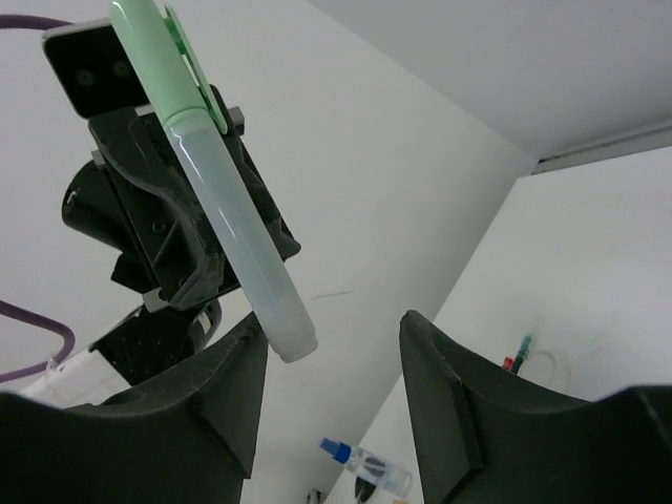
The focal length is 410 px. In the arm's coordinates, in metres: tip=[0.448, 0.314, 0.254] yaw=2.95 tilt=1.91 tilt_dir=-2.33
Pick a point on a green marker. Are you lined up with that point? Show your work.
Green marker: at (154, 42)
Where the gripper would land if lowered straight down: (335, 319)
Error right in the picture ≈ 0.046 m (measured in the arm's xy plane; from this camera angle, the point appears left of the landing spot)
Error up in the picture ≈ -0.022 m (measured in the arm's xy plane; from this camera angle, the point appears above the landing spot)
Picture right, in the arm's axes = (cos(yaw), sin(yaw)) = (cos(2.95), sin(2.95)) = (-0.982, 0.190)
Picture up, in the arm's axes = (-sin(yaw), cos(yaw)) = (-0.190, -0.982)
Move = error right · picture right + error up · picture up = 0.046 · (-0.982, 0.190) + (-0.022) · (-0.190, -0.982) = (-0.041, 0.030) m
Goal = tip + move = (0.448, 0.314) + (-0.041, 0.030) = (0.407, 0.344) m
Length of the move = √((-0.041)² + 0.030²) = 0.051 m
Lined up (within 0.02 m)? 0.051 ≥ 0.02, so no
